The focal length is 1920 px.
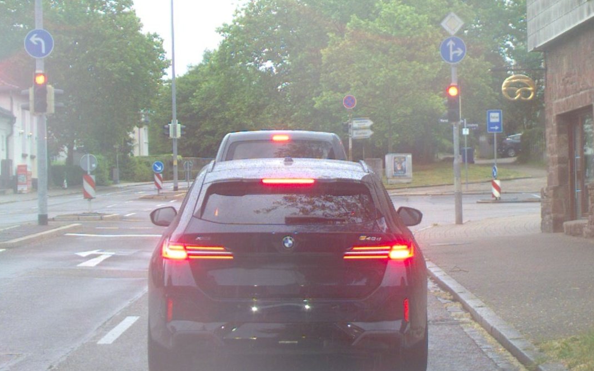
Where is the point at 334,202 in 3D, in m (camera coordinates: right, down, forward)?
(0.23, 0.11, 12.19)

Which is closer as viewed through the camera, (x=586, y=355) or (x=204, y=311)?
(x=204, y=311)

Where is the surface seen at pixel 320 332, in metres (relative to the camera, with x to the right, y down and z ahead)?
(0.15, 0.92, 12.12)

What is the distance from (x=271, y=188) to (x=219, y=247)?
0.50 meters

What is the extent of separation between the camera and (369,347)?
12133 millimetres

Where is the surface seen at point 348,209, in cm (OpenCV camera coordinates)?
(33, 15, 1220)

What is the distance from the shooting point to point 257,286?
12.2 metres

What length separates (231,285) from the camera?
1224 cm

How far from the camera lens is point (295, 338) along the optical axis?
1213cm

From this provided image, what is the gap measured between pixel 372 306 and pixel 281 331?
0.60 meters

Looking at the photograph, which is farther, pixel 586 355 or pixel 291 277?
pixel 586 355

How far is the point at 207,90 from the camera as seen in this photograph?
12.2 m

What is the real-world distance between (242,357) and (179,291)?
59 cm

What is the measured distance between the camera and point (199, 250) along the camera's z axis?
40.2 feet

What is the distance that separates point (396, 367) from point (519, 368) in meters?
1.89

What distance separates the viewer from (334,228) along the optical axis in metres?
12.2

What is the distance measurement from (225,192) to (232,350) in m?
1.00

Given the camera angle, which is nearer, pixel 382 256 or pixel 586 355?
pixel 382 256

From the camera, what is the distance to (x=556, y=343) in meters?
14.4

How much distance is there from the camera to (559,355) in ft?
44.6

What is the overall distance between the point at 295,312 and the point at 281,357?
0.31 metres
